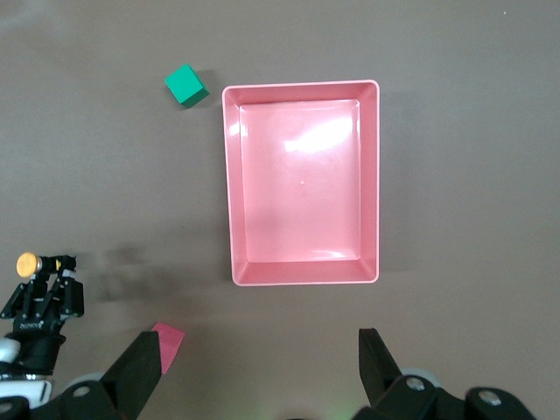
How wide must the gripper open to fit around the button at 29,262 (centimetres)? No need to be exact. 4 centimetres
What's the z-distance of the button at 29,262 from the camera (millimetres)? 523 millimetres
